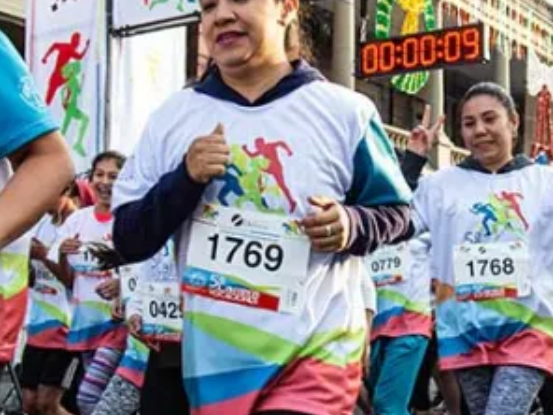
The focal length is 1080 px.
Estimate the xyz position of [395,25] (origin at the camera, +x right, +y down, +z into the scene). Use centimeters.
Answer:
(247, -379, 2236)

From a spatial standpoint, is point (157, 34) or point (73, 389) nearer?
point (73, 389)

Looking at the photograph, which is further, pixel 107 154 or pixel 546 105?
pixel 546 105

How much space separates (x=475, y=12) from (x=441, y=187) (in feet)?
75.5

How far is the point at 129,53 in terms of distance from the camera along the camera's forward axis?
11405 mm

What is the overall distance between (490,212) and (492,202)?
5 centimetres

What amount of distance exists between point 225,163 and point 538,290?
7.80 ft

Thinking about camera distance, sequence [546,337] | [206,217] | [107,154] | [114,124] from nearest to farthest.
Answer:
[206,217] → [546,337] → [107,154] → [114,124]

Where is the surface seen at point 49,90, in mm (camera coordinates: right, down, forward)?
(-2453, -1267, 11839)

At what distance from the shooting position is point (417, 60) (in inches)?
494

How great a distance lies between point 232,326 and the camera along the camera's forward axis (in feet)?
8.61

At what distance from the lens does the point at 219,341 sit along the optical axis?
2641mm

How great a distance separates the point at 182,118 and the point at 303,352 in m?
0.73

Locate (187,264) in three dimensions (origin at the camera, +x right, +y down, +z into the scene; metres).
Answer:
(-0.22, 0.14, 2.74)

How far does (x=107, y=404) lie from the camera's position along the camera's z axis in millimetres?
5341

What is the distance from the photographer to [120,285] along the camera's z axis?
19.1 feet

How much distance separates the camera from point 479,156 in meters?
4.75

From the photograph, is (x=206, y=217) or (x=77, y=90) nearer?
(x=206, y=217)

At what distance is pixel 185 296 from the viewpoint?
108 inches

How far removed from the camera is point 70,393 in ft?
25.9

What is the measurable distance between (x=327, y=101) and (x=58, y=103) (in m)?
9.28

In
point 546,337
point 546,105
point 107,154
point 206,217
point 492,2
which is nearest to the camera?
point 206,217

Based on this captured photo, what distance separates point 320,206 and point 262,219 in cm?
19
